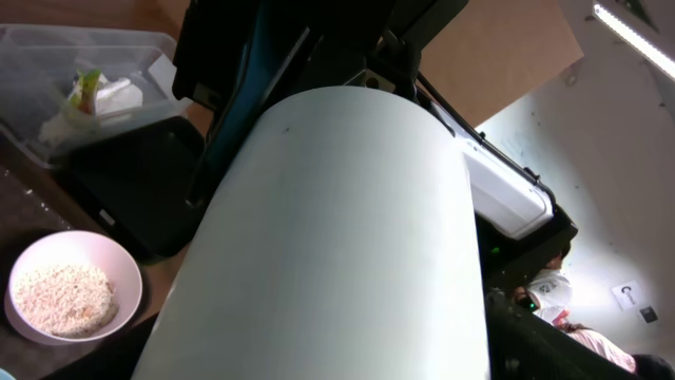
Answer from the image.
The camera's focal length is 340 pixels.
fingertips to the bowl seen at (71, 247): 0.406 m
